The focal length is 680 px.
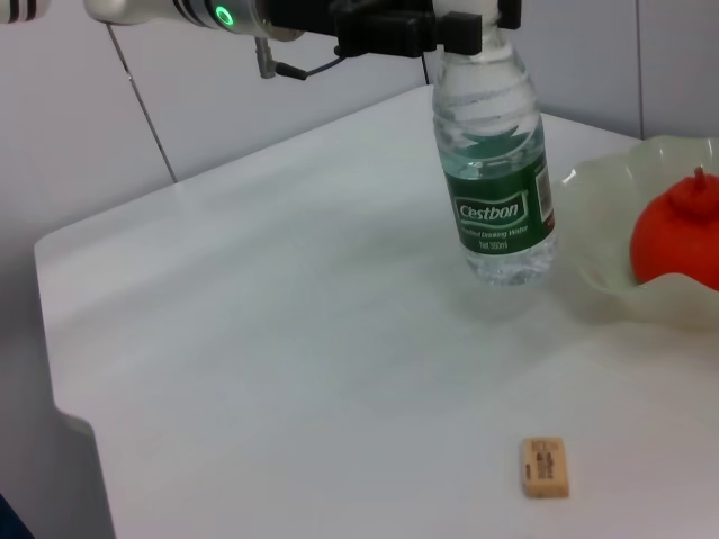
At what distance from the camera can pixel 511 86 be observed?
0.380 meters

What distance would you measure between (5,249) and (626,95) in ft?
2.433

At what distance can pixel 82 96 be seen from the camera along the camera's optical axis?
2.705 ft

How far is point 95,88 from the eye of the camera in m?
0.827

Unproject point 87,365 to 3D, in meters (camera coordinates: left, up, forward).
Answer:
(0.231, -0.081, 0.585)

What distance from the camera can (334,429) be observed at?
17.58 inches

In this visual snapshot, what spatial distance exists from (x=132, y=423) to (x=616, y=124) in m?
0.568

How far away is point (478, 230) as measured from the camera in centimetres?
43.5

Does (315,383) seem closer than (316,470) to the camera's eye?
No

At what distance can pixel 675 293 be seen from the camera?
410 mm

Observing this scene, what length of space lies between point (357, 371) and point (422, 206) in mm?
250

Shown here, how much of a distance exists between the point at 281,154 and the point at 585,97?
15.33 inches

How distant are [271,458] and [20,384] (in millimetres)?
633

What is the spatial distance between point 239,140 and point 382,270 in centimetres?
42.2

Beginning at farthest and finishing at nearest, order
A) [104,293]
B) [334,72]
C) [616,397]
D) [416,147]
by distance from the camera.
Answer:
[334,72]
[416,147]
[104,293]
[616,397]

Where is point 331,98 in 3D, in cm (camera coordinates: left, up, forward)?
(4.0, 24.4, 97.4)

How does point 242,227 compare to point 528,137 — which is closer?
point 528,137

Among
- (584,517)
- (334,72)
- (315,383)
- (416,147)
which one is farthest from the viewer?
(334,72)

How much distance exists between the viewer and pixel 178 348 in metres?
0.574

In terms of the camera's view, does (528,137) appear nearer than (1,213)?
Yes

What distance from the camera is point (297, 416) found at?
1.529ft

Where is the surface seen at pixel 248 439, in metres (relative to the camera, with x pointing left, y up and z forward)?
(0.075, -0.114, 0.459)

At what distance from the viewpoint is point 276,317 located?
57.7 cm
